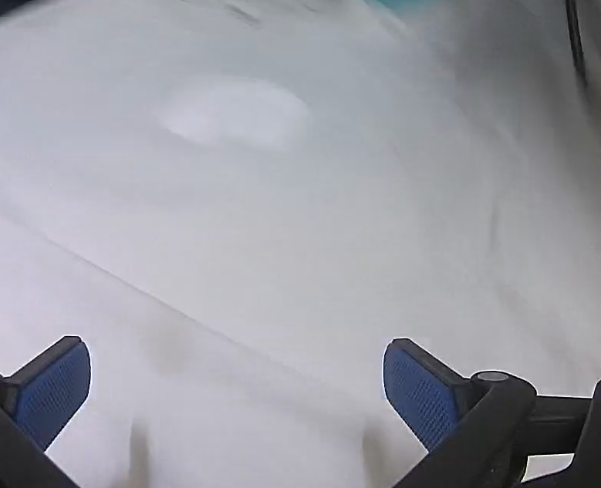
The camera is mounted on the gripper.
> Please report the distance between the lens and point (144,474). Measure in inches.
7.4 inches
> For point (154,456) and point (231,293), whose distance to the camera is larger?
point (231,293)
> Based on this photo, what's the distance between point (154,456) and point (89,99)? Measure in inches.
8.7 inches
